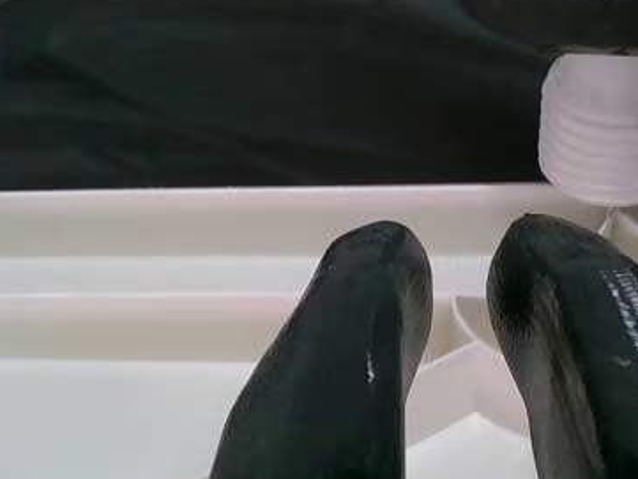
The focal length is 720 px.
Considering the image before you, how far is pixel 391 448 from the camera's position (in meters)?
0.061

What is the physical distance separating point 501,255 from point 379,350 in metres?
0.030

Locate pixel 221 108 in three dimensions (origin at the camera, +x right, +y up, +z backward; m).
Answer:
(-0.050, 0.069, -0.386)

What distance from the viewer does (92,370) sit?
0.241 m

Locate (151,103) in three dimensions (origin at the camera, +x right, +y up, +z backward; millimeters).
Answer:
(-90, 74, -400)

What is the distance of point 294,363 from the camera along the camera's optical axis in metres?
0.068

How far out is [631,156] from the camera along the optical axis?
20.3 centimetres

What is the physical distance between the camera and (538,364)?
7.7cm

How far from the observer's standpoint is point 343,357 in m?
0.067

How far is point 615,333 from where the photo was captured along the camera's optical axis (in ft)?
0.210

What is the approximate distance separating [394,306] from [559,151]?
0.158 metres

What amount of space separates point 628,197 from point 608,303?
0.157 metres

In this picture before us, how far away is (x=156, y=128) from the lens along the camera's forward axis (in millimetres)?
381

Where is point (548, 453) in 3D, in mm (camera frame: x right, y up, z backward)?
(24, -22, -74)

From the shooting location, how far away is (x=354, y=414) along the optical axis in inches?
2.45
